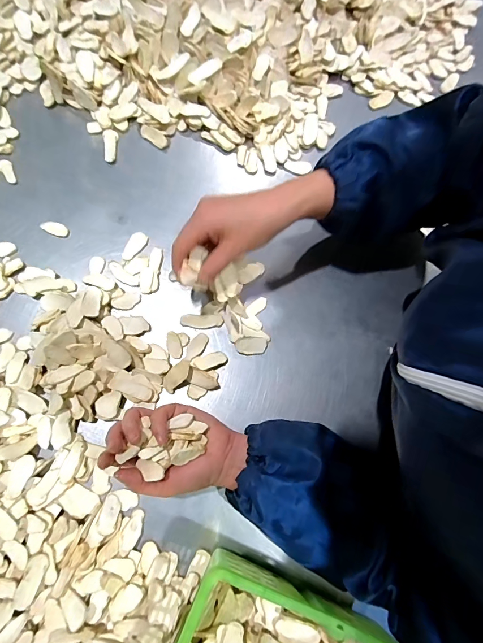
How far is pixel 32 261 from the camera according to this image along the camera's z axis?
42.0 centimetres

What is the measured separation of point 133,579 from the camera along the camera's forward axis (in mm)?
316

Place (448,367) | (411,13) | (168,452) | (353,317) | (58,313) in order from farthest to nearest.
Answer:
1. (411,13)
2. (353,317)
3. (58,313)
4. (168,452)
5. (448,367)

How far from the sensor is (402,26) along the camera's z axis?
53.1 centimetres

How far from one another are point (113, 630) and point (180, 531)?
10.2 centimetres

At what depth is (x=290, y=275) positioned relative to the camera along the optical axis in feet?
1.447

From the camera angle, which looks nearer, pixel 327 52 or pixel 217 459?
pixel 217 459

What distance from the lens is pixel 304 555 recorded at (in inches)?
12.03

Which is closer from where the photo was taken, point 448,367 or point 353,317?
point 448,367

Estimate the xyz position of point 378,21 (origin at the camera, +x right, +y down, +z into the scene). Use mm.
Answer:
(191, -420, 527)

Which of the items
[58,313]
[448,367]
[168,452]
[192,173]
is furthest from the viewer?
[192,173]

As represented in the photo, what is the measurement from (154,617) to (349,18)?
0.763 m

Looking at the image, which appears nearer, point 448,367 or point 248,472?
point 448,367

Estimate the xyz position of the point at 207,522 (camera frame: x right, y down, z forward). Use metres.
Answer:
(-0.036, 0.218, 0.354)

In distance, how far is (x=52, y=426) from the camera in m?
0.357

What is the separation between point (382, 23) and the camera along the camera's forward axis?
53.0 centimetres

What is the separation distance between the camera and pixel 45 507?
333 millimetres

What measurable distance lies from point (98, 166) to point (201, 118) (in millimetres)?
152

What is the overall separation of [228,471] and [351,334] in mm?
218

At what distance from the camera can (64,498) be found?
0.341m

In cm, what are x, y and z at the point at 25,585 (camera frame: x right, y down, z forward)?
(-20.1, 24.6, 29.2)

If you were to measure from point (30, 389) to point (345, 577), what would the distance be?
0.374 metres

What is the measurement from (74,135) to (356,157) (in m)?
0.378
